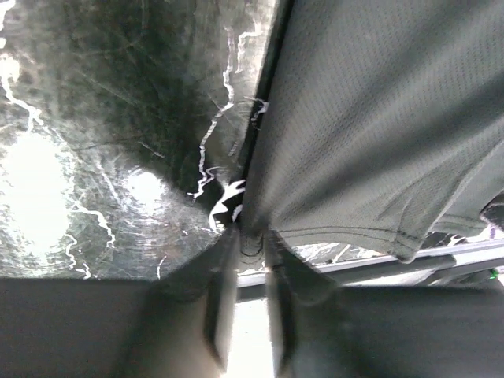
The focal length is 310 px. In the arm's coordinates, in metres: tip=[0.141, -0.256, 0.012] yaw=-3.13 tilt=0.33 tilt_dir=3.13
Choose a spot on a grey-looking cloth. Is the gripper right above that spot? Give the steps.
Grey-looking cloth: pixel (379, 153)
Spot straight below the gripper: (249, 231)
Offset right in the picture ~ 0.062 m
Offset up in the picture ~ 0.032 m
Picture right, in the arm's axes = (cos(yaw), sin(yaw)) = (cos(-3.13), sin(-3.13)) = (-1.000, -0.012)
Picture up, in the arm's axes = (-sin(yaw), cos(yaw)) = (0.012, -1.000)
Move = offset right * picture right + offset up * picture up = 0.062 * (-1.000, -0.012) + 0.032 * (0.012, -1.000) = (-0.062, -0.033) m
New position = tip + move = (0.141, -0.256) + (-0.062, -0.033) = (0.079, -0.289) m
Length of the move = sqrt((-0.062)**2 + (-0.033)**2) = 0.070 m
Lined up (within 0.02 m)? 0.070 >= 0.02, so no
